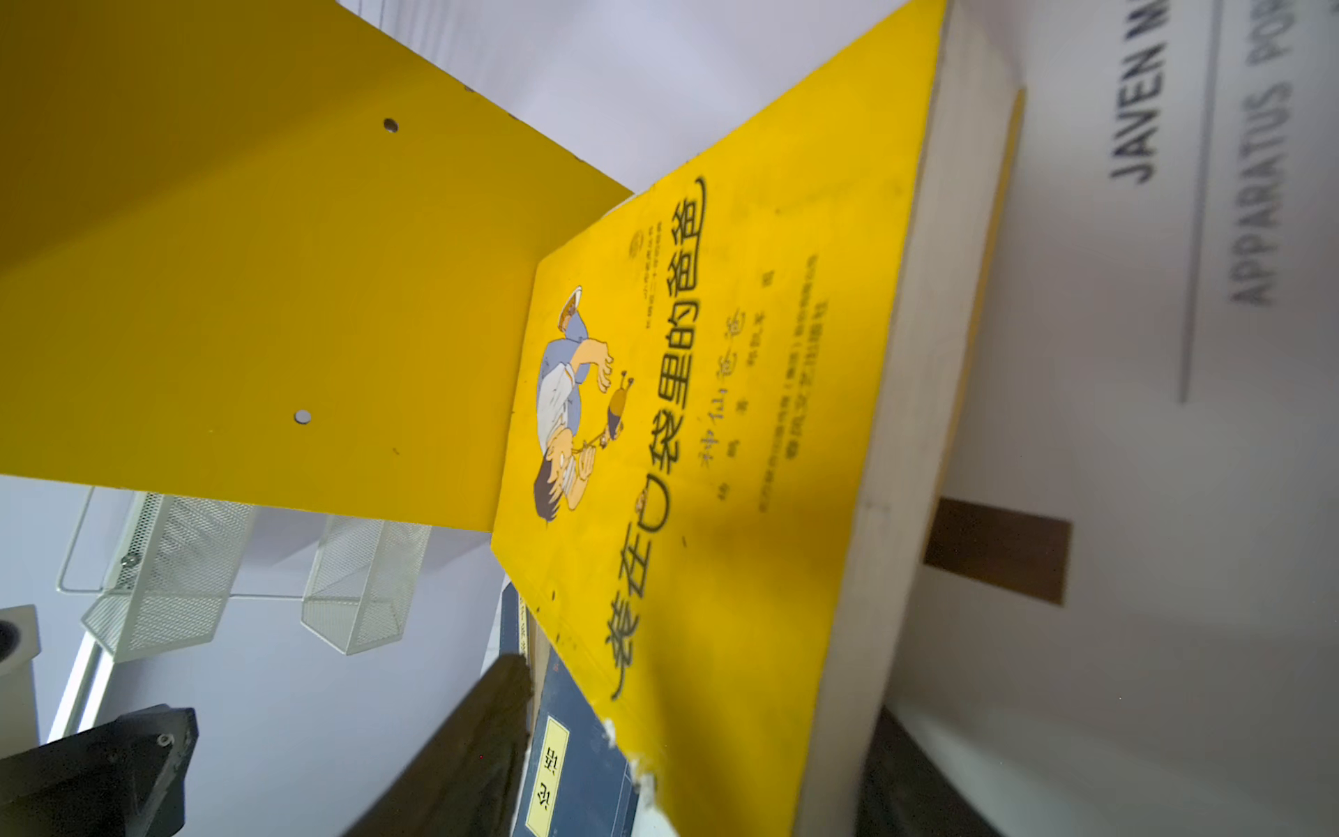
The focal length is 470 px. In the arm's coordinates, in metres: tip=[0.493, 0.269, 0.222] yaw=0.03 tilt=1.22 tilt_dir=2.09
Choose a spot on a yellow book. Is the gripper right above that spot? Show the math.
Yellow book: at (750, 323)
Going straight down, the gripper lands at: (665, 674)
Offset right in the picture ≈ 0.038 m
Offset up in the picture ≈ 0.056 m
Picture right, in the arm's axes = (cos(yaw), sin(yaw)) = (cos(0.03), sin(0.03)) = (1.000, 0.030)
Picture up, in the arm's axes = (-sin(yaw), cos(yaw)) = (-0.030, 1.000)
Move = offset right × picture right + offset up × picture up = 0.038 × (1.000, 0.030) + 0.056 × (-0.030, 1.000) = (0.036, 0.057) m
Goal = tip + move = (0.493, 0.269) + (0.036, 0.057) = (0.529, 0.326) m
Length of the move = √(0.036² + 0.057²) = 0.067 m
Lined up (within 0.02 m)? 0.067 ≥ 0.02, so no
